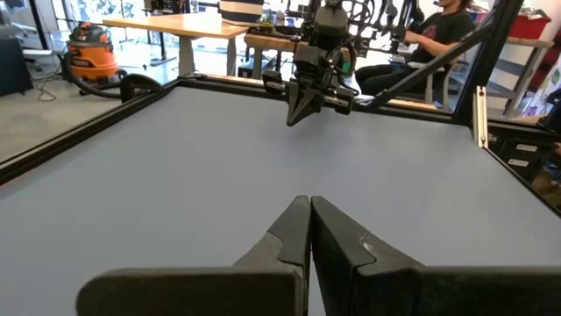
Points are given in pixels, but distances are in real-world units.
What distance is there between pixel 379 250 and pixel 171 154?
438 millimetres

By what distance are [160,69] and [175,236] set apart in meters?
2.950

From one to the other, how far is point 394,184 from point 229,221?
0.856ft

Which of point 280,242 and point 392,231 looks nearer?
point 280,242

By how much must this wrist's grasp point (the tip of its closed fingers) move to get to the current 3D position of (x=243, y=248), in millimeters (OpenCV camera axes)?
(-52, 74, 189)

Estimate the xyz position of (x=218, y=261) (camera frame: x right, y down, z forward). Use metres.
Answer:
(-0.064, 0.100, 0.281)

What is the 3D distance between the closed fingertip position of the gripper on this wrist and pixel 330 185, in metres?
0.317

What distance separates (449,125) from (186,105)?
0.647 metres

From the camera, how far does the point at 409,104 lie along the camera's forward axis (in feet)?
2.524

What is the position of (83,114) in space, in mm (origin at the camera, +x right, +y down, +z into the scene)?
(-1486, -342, 2096)

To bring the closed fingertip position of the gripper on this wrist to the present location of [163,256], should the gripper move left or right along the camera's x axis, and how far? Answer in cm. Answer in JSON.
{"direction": "left", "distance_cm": 12.8}

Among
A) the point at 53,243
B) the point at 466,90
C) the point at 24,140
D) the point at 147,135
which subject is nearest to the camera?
the point at 53,243

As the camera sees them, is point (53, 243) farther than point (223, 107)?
No

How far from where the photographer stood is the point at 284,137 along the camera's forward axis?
21.75 inches

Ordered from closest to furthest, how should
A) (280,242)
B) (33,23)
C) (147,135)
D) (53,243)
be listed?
(280,242) < (53,243) < (147,135) < (33,23)

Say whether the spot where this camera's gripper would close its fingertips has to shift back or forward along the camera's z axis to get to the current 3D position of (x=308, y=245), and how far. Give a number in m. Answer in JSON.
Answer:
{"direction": "back", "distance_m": 0.036}

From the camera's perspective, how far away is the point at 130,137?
1.612ft

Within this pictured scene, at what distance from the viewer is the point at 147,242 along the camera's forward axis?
0.292 meters

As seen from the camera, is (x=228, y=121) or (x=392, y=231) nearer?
(x=392, y=231)

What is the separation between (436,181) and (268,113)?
0.373m

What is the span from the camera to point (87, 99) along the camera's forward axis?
237.0 centimetres

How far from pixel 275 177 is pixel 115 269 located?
0.231 metres

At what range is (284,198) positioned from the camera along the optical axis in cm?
38.1

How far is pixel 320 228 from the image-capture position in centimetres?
8.5

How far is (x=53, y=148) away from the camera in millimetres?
412

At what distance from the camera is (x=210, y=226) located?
323mm

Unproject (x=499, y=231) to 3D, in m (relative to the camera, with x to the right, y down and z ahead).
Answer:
(0.279, 0.091, 0.363)
